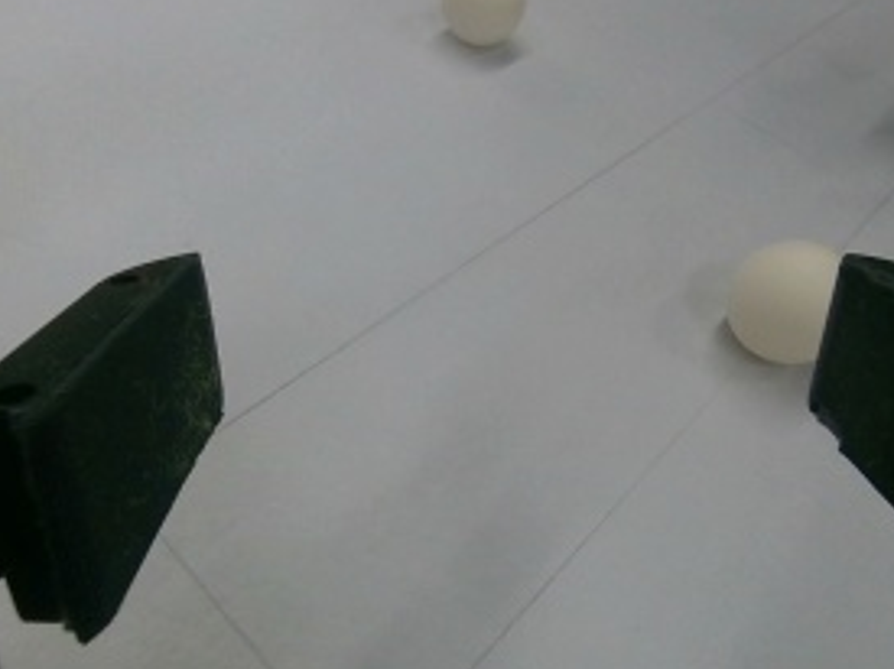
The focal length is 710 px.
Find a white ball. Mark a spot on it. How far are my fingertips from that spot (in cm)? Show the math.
Where the fingertips would meet: at (501, 320), depth: about 10.8 cm
White ball: at (785, 280), depth: about 21.6 cm
Forward = object depth - fingertip depth = 21.6 - 10.8 = 10.8 cm
Right of the fingertips: about 9.2 cm
Down from the fingertips: about -1.7 cm
Straight-line distance = sqrt(forward^2 + right^2 + down^2) = sqrt(10.8^2 + 9.2^2 + (-1.7)^2) = 14.3 cm
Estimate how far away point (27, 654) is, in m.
0.152
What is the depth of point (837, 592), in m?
0.190
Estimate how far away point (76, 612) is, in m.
0.069
